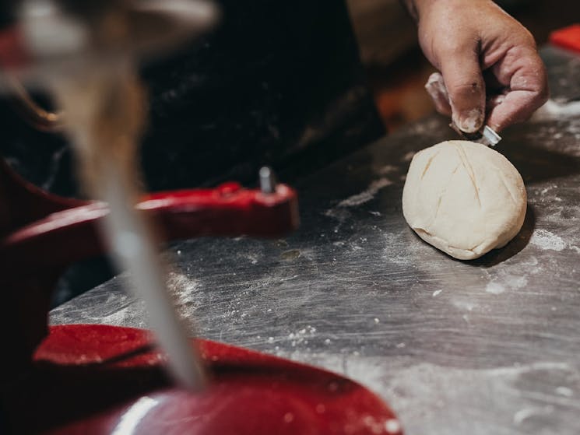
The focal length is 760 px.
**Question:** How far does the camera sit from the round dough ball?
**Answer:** 61.0 cm

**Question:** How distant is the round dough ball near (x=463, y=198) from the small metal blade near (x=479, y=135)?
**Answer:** 9.5 cm

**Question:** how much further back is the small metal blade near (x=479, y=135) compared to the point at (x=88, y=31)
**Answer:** 31.7 cm

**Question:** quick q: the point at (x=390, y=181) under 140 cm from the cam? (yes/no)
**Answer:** yes

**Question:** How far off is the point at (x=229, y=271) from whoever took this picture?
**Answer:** 63.1 cm

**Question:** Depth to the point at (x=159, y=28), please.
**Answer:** 36.9 cm

